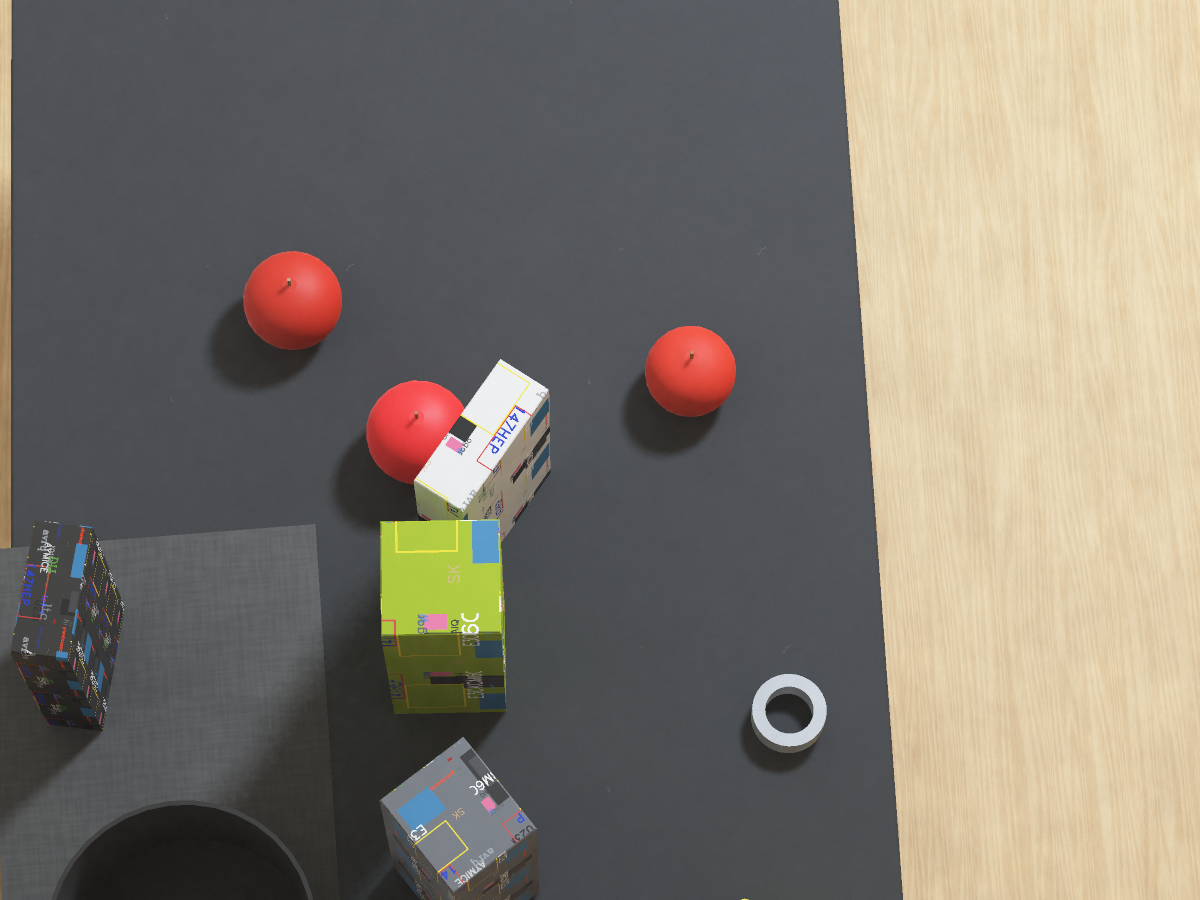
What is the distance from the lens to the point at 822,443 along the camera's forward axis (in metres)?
2.620

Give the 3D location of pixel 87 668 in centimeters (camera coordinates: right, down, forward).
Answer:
(-32.6, 13.9, 245.6)

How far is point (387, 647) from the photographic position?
7.867ft

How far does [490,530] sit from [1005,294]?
1.008 meters

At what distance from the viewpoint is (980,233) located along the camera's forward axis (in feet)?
10.863

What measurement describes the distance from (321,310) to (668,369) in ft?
0.776

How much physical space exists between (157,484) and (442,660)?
28.8 centimetres

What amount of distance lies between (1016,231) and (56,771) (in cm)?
112.3

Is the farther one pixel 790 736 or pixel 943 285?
pixel 943 285

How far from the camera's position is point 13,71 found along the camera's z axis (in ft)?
8.859

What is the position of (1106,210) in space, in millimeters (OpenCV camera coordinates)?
(436, -206, 3319)

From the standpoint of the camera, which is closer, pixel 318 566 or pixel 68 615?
pixel 68 615

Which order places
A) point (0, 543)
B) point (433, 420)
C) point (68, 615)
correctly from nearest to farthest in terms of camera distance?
point (68, 615)
point (433, 420)
point (0, 543)

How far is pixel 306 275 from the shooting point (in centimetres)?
259.1

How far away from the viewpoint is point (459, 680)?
8.132ft

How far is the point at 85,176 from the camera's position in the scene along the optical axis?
267.6 centimetres

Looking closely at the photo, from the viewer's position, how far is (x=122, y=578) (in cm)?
258.6

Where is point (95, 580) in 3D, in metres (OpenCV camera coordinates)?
(-0.319, 0.083, 2.443)

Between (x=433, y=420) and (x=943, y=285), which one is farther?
(x=943, y=285)

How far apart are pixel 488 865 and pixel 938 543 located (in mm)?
973

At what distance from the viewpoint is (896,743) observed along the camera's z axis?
3.171 meters

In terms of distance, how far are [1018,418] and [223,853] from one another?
39.07 inches

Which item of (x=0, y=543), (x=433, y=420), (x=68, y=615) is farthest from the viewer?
(x=0, y=543)
